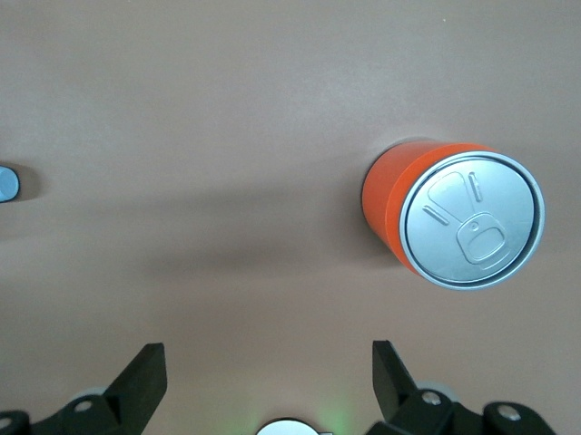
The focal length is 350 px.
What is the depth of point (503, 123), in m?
0.568
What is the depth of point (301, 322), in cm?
65.5
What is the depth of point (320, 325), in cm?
65.6
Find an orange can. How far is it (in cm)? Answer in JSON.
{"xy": [457, 208], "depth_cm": 39.7}
